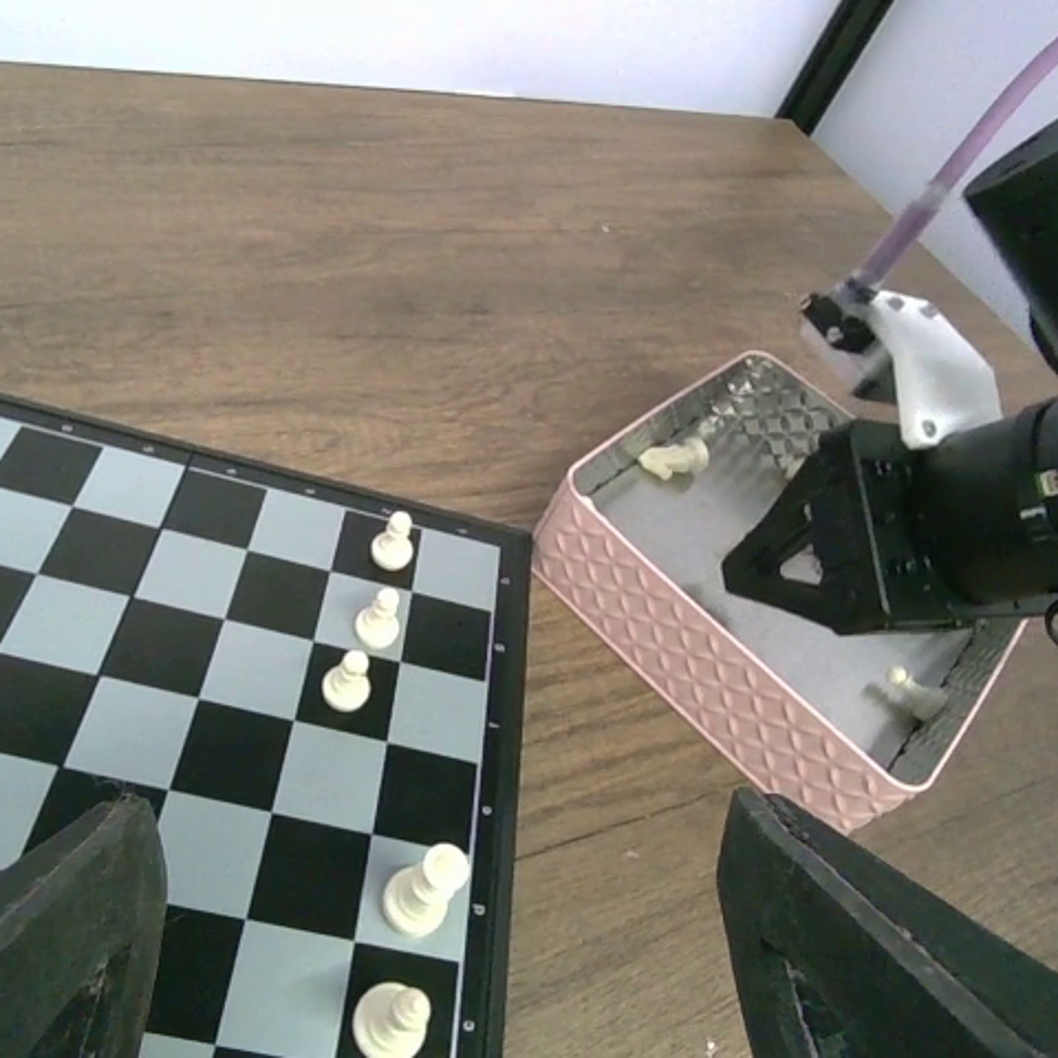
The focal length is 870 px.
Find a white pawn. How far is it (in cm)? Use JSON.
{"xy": [417, 898], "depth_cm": 24.2}
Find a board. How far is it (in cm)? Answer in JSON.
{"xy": [12, 616], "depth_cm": 27.9}
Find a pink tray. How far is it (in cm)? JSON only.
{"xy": [774, 688], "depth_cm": 30.5}
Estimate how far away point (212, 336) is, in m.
0.409
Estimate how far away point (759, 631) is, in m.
0.380
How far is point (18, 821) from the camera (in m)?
0.242
